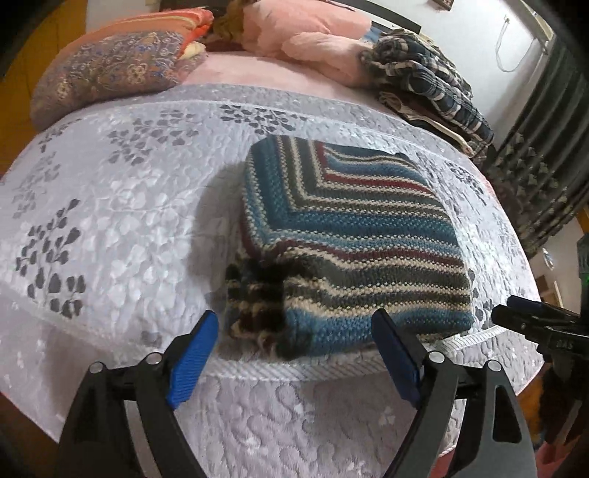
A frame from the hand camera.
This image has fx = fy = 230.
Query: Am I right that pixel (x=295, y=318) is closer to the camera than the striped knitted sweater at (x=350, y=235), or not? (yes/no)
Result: yes
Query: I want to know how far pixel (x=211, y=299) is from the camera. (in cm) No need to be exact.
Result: 20
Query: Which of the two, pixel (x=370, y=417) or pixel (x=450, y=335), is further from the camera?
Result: pixel (x=450, y=335)
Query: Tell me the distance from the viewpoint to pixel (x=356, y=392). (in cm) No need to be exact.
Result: 18
